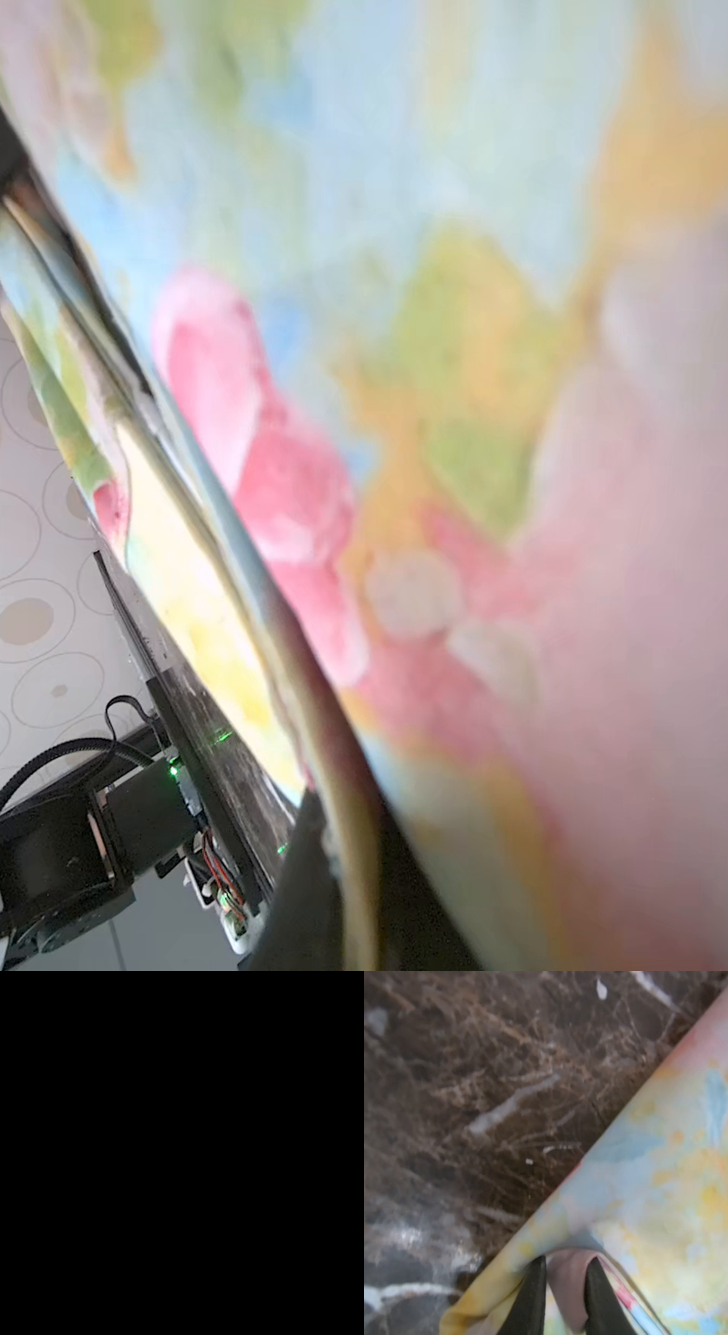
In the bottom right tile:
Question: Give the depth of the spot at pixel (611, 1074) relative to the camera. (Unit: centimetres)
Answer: 8.9 cm

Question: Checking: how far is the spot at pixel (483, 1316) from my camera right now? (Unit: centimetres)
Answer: 9.8 cm

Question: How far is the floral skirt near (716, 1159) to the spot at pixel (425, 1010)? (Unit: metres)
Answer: 0.136 m

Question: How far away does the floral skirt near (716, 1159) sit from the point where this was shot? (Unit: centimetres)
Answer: 9.2 cm

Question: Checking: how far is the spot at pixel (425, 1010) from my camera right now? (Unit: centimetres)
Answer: 7.6 cm

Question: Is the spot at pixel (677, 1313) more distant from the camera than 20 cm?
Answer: No

